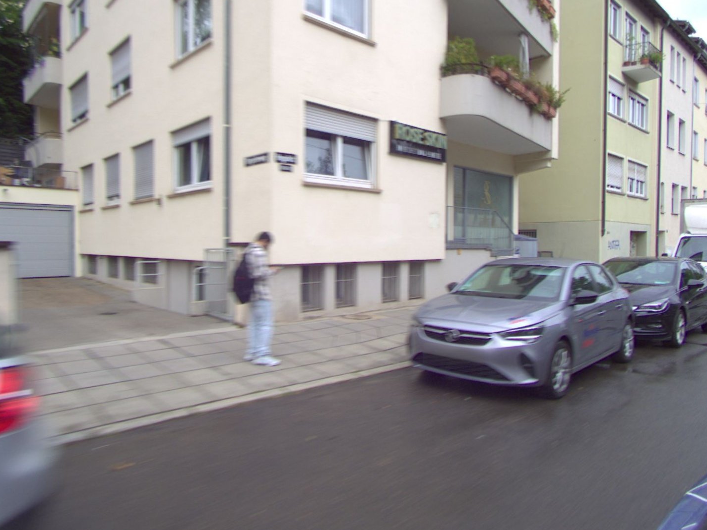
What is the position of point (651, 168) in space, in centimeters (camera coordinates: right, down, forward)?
(1333, -421, 2346)

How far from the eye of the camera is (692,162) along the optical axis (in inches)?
1100

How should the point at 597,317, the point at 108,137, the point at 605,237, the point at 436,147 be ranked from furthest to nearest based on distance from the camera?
1. the point at 605,237
2. the point at 108,137
3. the point at 436,147
4. the point at 597,317

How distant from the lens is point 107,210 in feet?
46.9

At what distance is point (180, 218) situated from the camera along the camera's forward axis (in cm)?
1091

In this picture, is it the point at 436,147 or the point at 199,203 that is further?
the point at 436,147

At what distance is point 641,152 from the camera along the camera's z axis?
73.5 ft

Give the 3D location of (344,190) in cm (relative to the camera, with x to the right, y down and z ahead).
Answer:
(-19, -142, 969)

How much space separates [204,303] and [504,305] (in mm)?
5836

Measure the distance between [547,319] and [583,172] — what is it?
649 inches

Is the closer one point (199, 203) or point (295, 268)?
point (295, 268)

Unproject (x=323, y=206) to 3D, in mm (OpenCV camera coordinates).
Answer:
(-578, -1053, 9272)

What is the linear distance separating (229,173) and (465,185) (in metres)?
8.18

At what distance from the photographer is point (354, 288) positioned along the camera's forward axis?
10.2m

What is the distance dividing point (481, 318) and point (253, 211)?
491 centimetres

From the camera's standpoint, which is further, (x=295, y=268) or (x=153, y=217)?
(x=153, y=217)

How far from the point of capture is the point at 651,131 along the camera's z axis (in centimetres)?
2320

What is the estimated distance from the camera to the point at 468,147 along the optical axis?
1509cm

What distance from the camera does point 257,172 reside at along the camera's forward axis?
8744 millimetres

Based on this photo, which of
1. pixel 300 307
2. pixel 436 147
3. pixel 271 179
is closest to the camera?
pixel 271 179

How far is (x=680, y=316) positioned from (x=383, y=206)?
541 centimetres

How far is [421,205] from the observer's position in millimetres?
11439

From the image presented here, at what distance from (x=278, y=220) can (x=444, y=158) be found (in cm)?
505
